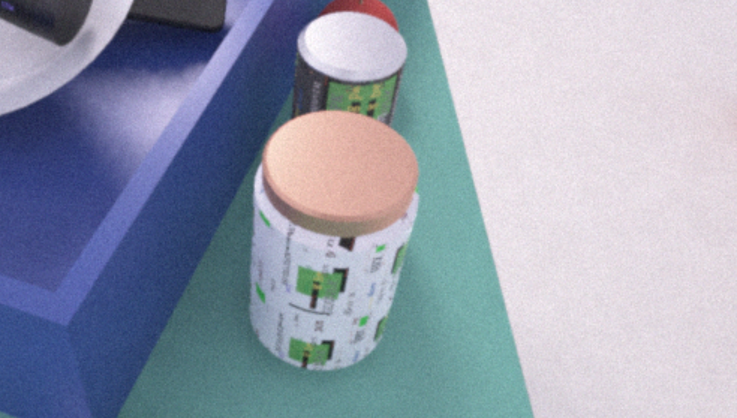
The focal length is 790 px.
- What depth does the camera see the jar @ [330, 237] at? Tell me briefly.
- I'd estimate 37.5 cm.
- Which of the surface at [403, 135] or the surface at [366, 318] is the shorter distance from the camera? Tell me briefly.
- The closer one is the surface at [366, 318].
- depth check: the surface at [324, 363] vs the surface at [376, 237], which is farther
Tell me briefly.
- Farther: the surface at [324, 363]
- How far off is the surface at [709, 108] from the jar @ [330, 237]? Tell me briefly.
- That's roughly 189.2 cm.
